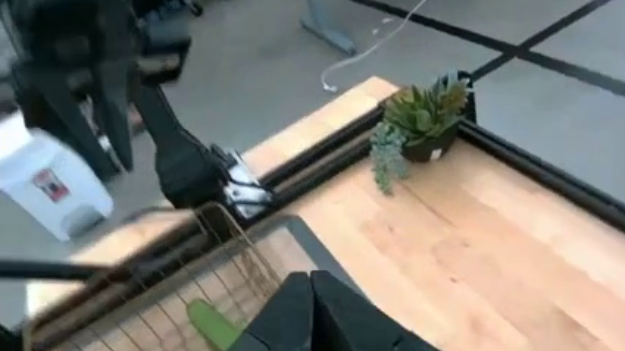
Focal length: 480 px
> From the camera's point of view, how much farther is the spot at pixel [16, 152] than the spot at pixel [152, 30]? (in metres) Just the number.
1.54
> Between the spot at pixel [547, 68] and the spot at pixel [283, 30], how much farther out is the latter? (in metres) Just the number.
1.17
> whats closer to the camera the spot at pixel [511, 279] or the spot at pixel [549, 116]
spot at pixel [511, 279]
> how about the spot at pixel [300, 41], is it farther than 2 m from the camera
yep
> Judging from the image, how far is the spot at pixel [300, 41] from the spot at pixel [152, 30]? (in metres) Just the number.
2.85
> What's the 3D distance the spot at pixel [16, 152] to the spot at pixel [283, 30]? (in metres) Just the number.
1.98
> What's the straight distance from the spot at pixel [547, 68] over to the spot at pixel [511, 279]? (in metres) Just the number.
1.88
